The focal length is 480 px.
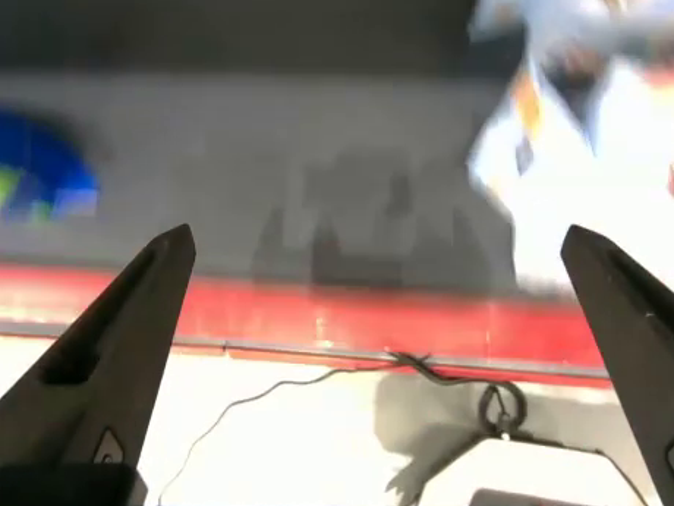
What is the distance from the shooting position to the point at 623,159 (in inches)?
7.22

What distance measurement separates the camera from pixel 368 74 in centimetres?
31.5

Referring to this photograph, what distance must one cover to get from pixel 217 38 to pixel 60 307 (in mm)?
204

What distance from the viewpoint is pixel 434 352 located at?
0.298m

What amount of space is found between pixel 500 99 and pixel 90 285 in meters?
0.281

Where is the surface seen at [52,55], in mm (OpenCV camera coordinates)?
(-196, -136, 334)

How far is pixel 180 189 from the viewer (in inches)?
11.90

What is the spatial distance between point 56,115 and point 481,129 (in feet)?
0.915

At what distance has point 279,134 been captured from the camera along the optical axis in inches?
12.14

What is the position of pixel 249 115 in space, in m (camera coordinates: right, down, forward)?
(-0.056, -0.089, 0.313)

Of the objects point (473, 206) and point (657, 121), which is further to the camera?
point (473, 206)

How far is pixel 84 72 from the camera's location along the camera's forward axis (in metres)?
0.328

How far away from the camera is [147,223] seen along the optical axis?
0.976 ft

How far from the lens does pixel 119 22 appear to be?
1.103ft

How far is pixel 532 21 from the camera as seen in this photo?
295mm

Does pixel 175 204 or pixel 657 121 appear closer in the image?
pixel 657 121

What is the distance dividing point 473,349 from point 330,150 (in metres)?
0.152

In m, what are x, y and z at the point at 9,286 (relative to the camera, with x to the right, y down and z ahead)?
(-0.204, 0.021, 0.300)

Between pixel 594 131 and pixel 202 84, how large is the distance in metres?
0.240

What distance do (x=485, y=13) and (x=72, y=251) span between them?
294 mm

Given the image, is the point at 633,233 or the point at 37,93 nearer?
the point at 633,233
